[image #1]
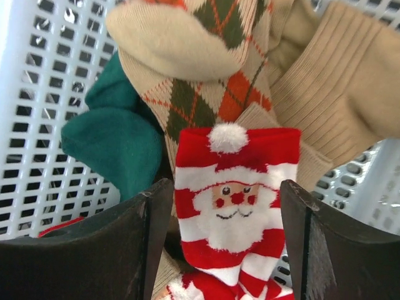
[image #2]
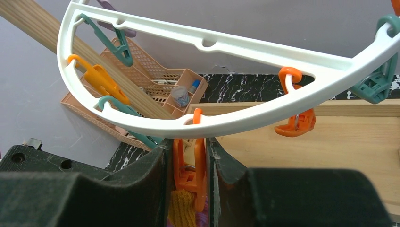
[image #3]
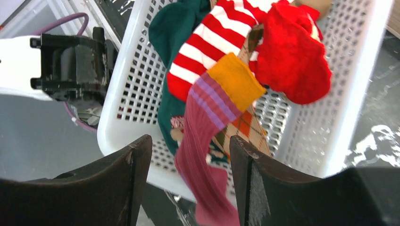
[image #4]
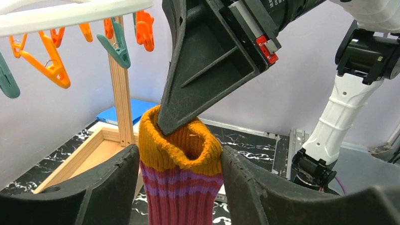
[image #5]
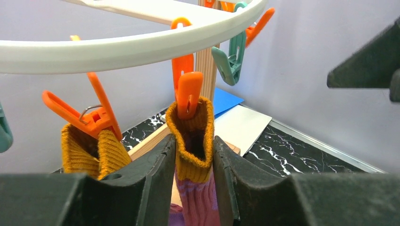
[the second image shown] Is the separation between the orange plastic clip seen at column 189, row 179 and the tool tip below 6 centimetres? Yes.
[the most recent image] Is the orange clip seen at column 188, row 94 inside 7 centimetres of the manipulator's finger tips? Yes.
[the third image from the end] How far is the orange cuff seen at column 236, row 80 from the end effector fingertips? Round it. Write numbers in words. Thirteen centimetres.
